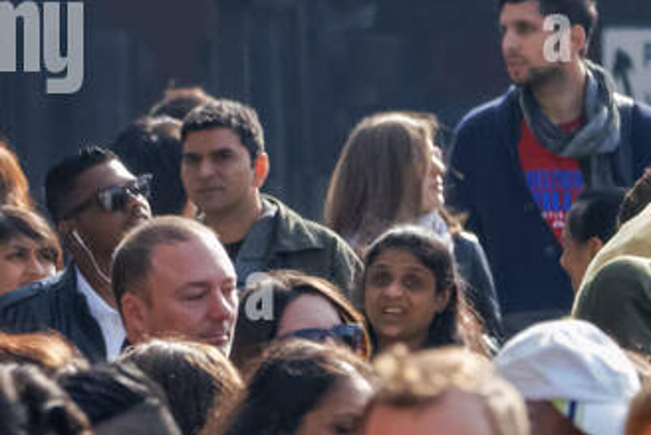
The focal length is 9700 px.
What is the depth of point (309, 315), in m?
15.867
